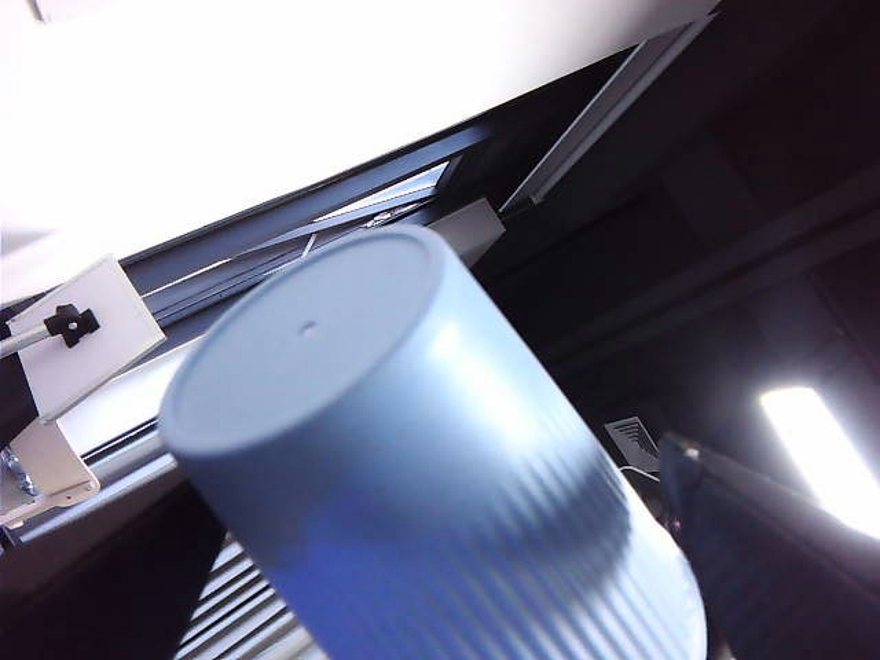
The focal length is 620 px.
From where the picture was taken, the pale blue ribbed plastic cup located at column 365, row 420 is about 78 millimeters away.
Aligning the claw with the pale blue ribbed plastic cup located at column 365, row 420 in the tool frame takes 11 millimeters to the left and 34 millimeters up.
